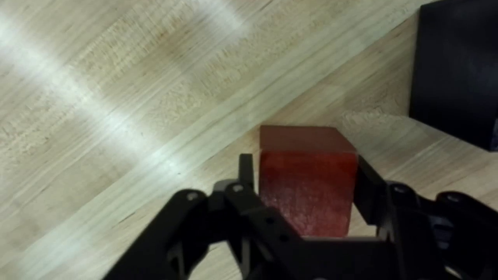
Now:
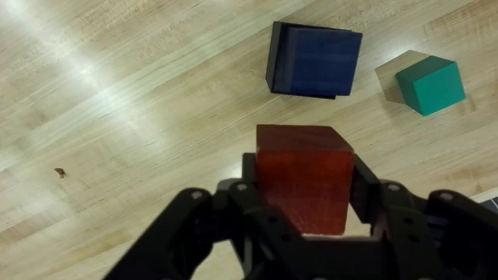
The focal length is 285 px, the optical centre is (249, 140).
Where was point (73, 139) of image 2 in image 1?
[86, 256]
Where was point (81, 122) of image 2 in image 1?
[95, 228]
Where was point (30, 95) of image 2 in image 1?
[13, 197]
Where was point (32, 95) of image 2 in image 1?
[16, 196]
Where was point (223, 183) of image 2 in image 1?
on the gripper
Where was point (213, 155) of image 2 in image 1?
hidden
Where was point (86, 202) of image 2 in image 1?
out of view
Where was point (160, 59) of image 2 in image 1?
[210, 109]
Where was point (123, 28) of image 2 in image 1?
[143, 68]
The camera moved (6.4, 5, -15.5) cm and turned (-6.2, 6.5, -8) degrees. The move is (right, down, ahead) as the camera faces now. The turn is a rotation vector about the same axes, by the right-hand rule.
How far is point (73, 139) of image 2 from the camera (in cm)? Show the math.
In image 1: (86, 256)
Lens distortion: small
Corrected for the turn = (86, 256) rotated by (6.2, -6.5, 8) degrees = (33, 202)
Disparity in y = 202 − 139 = 63 px
Pixels from centre = 202 − 140 = 62 px
Depth = (focal length × move down − pixels from centre × move ahead) / disparity = (285 × 5 − 62 × (-15.5)) / 63 = (1425 − (-961)) / 63 = 2386 / 63 = 37.9 cm
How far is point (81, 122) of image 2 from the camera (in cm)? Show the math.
In image 1: (95, 228)
Lens distortion: small
Corrected for the turn = (95, 228) rotated by (6.2, -6.5, 8) degrees = (45, 175)
Disparity in y = 175 − 122 = 53 px
Pixels from centre = 175 − 140 = 35 px
Depth = (focal length × move down − pixels from centre × move ahead) / disparity = (285 × 5 − 35 × (-15.5)) / 53 = (1425 − (-542.5)) / 53 = 1967.5 / 53 = 37.1 cm
